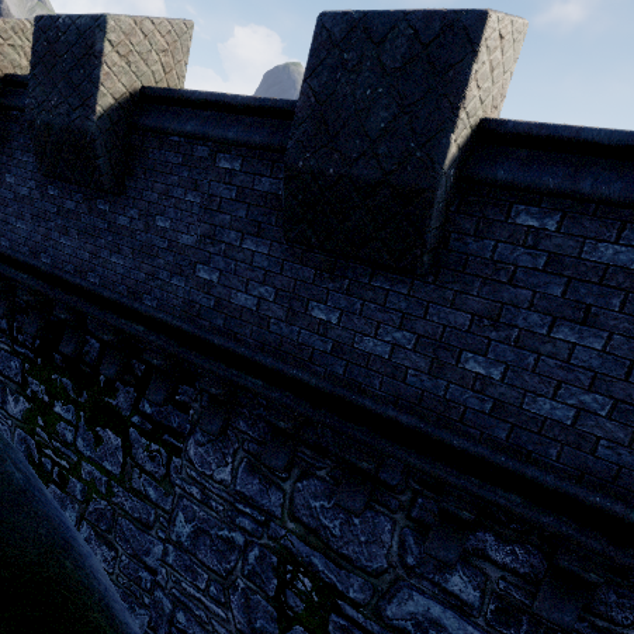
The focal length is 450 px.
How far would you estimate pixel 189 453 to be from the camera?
595cm

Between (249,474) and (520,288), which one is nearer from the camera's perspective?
(520,288)

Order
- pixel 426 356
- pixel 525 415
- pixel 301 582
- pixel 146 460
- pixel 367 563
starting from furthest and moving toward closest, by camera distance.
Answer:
1. pixel 146 460
2. pixel 301 582
3. pixel 367 563
4. pixel 426 356
5. pixel 525 415

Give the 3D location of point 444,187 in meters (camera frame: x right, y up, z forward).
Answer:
(0.95, 0.95, 3.51)

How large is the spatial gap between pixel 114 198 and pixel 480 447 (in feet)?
16.7

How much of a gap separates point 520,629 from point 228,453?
142 inches

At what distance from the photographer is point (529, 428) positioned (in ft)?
11.8

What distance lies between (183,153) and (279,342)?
2.43 meters

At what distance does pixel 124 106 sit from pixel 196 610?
21.9 feet

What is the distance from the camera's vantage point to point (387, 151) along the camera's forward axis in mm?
3530

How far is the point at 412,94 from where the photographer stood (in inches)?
135

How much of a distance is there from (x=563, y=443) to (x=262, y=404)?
10.4 feet

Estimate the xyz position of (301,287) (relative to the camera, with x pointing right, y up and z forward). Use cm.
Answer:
(-16, 28, 450)

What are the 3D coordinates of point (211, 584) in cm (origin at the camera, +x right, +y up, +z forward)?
(-145, -367, 585)

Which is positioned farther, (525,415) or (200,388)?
(200,388)

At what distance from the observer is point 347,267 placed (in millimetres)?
4268

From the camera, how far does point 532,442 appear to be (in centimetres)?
358

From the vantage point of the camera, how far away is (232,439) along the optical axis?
560 centimetres

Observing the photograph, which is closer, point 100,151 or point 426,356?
point 426,356

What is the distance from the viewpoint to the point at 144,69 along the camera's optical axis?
5.46 meters

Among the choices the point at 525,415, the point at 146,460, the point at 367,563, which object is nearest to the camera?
the point at 525,415

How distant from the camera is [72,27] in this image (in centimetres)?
518

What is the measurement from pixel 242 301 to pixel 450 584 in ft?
11.8
